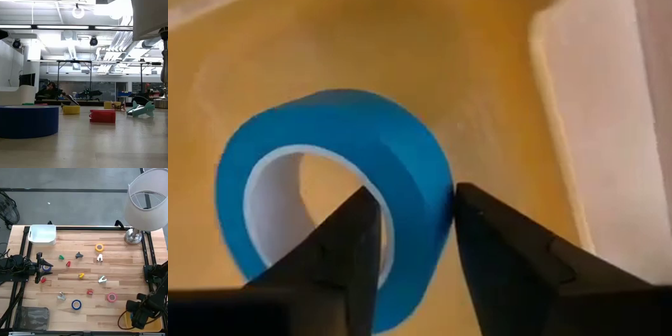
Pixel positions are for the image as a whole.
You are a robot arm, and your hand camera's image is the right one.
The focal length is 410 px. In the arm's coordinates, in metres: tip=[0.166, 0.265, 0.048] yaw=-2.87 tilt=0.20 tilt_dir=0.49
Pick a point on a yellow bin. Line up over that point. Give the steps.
Yellow bin: at (389, 15)
Going straight down, the gripper lands at: (422, 197)
Gap right in the image ≈ -0.020 m
Gap up in the image ≈ 0.039 m
Image right, in the arm's axes = (cos(yaw), sin(yaw)) = (cos(-2.87), sin(-2.87)) = (-0.963, -0.268)
Image up, in the arm's axes = (-sin(yaw), cos(yaw)) = (0.268, -0.963)
Move = gap right * image right + gap up * image up = -0.020 * (-0.963, -0.268) + 0.039 * (0.268, -0.963) = (0.030, -0.032) m
Goal = tip + move = (0.166, 0.265) + (0.030, -0.032) = (0.196, 0.233) m
Length of the move = sqrt(0.030^2 + (-0.032)^2) = 0.044 m
Already lined up (within 0.02 m)? 0.044 >= 0.02, so no
